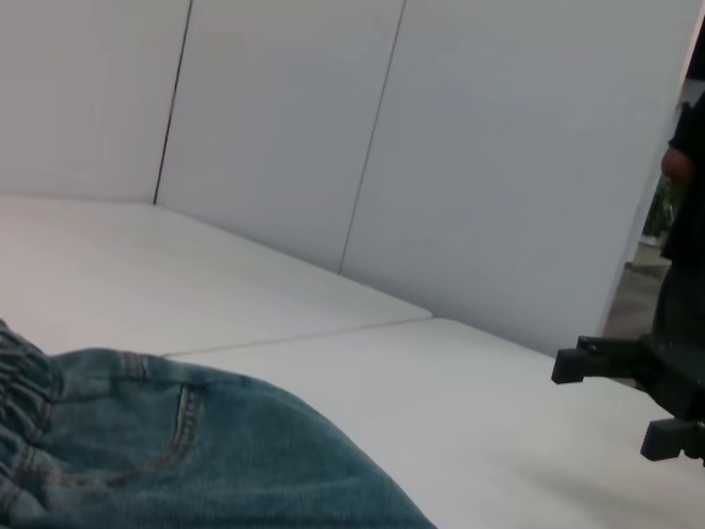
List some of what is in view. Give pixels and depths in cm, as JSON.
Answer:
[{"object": "shorts", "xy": [191, 460], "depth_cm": 36.0}]

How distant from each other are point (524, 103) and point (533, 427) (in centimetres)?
47.3

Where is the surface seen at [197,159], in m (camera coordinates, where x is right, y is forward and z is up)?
(-0.263, 1.261, 0.178)

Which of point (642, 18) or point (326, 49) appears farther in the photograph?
point (326, 49)

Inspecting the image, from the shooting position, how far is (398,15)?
3.446 feet

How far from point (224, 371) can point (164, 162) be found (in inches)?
37.09

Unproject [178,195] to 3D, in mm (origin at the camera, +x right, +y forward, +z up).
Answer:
(-302, 1287, 120)

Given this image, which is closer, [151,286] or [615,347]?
[615,347]

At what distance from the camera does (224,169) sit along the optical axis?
4.042 feet

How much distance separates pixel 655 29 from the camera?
86.8 cm

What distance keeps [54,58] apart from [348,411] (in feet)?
2.559

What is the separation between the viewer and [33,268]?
2.497 feet

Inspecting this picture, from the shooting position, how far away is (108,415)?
37.5 centimetres

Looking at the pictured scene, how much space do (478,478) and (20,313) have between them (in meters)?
0.394

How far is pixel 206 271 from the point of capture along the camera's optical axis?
0.923 m

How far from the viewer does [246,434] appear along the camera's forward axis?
381 mm

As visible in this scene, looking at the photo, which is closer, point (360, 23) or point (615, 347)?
point (615, 347)

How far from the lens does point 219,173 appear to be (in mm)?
1237
